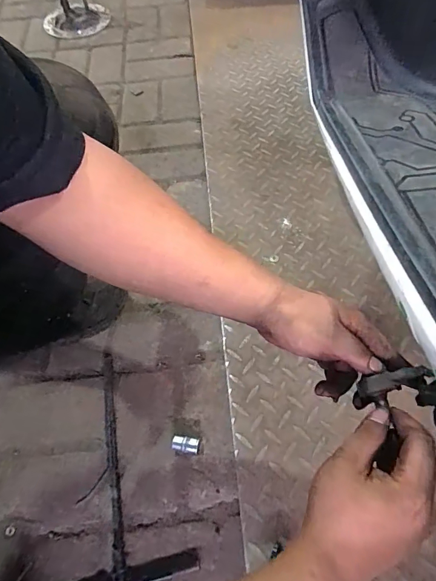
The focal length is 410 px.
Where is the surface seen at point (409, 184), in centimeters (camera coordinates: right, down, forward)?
(16.9, -9.3, 34.7)

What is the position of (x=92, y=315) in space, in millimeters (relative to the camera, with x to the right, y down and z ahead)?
(-204, 38, 703)

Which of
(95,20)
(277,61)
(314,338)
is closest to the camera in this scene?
(314,338)

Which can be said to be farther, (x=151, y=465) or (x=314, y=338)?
(x=151, y=465)

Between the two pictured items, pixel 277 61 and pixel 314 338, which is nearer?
pixel 314 338

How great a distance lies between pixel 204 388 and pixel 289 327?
0.343m

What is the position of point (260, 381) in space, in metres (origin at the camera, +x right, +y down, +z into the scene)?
(0.069, 0.142, 0.662)

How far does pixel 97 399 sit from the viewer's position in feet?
2.215

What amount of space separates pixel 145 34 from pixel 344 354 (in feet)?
4.206

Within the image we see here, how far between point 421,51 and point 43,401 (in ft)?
2.334

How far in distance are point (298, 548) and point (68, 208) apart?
30.2 cm

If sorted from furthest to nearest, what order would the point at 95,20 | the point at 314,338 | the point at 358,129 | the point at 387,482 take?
the point at 95,20
the point at 358,129
the point at 314,338
the point at 387,482

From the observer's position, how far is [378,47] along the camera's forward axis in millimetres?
452

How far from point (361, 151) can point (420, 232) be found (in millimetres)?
126

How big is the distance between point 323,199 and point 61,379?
0.593 meters

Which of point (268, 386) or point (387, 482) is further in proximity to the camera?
point (268, 386)

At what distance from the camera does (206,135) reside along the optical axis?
98.2 centimetres

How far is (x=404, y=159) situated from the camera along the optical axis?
1.210 ft

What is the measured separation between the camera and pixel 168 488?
0.606 meters

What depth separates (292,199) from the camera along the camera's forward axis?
0.853m

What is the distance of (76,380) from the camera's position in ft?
2.282

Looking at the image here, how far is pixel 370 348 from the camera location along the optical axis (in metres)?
0.368

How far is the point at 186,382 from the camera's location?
675mm
